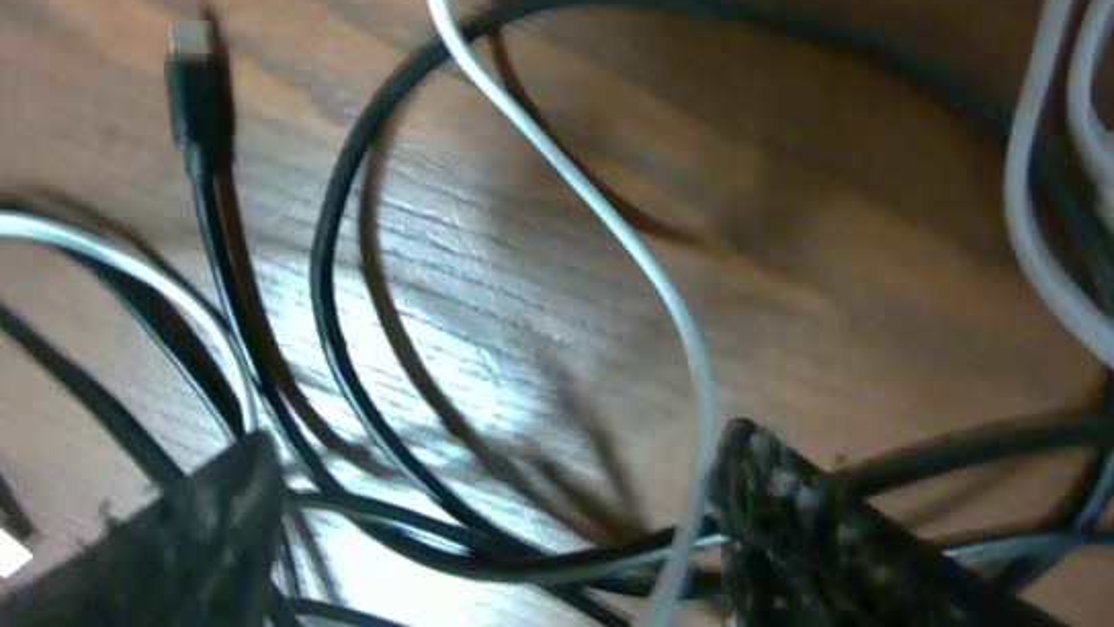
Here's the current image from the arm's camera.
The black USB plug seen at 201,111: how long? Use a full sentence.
Physically, the black USB plug seen at 201,111 is about 1.3 in in length.
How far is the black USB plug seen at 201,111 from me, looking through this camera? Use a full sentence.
The black USB plug seen at 201,111 is at a depth of 5.7 in.
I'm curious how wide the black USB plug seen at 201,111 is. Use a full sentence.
Width-wise, the black USB plug seen at 201,111 comes in at 0.5 in.
